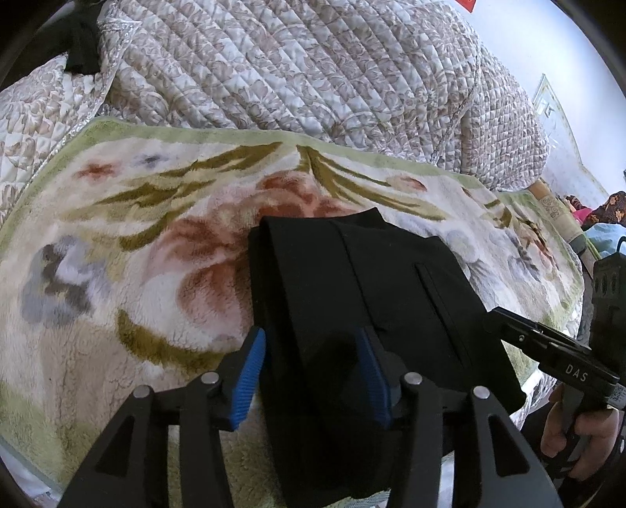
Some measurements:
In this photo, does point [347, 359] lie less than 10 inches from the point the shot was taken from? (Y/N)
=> Y
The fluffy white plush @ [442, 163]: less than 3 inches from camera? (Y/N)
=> I don't see the fluffy white plush anywhere in the frame.
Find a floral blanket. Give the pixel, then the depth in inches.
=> [117, 273], 5.4 inches
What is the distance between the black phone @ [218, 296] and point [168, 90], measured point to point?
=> I can't tell, because I don't see any black phone.
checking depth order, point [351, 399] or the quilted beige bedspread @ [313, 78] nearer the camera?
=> point [351, 399]
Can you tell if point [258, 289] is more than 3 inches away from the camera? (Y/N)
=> Y
